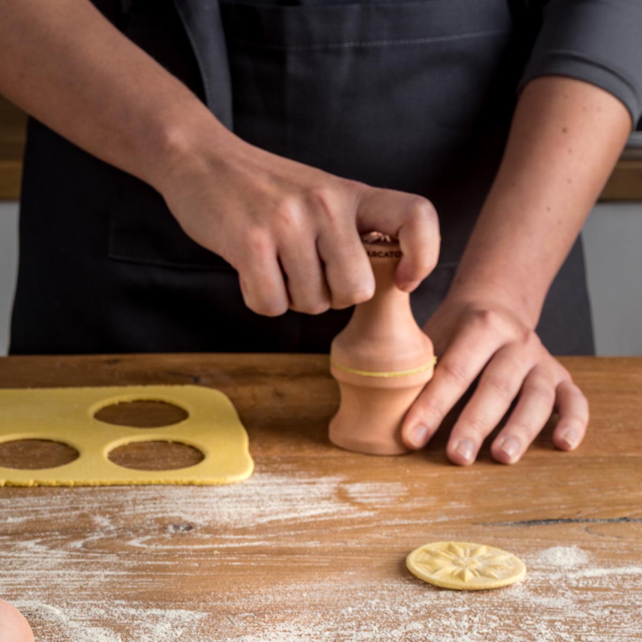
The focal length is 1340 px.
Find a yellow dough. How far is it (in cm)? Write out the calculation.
Pixel: (465, 565)
Edge pixels: (405, 561), (525, 570)
Apparent size = √((525 − 405)² + (570 − 561)²) = 120 px
Real size ≈ 5.8 cm
Depth = focal length × real size / apparent size = 1340 × 5.8 / 120 = 64.8 cm
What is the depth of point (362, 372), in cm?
76.6
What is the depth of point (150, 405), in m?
0.835
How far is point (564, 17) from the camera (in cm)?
91.8
